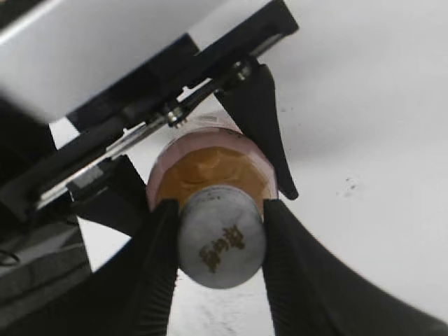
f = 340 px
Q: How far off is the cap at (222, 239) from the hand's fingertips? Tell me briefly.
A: Around 1.7 cm to the cap at (222, 239).
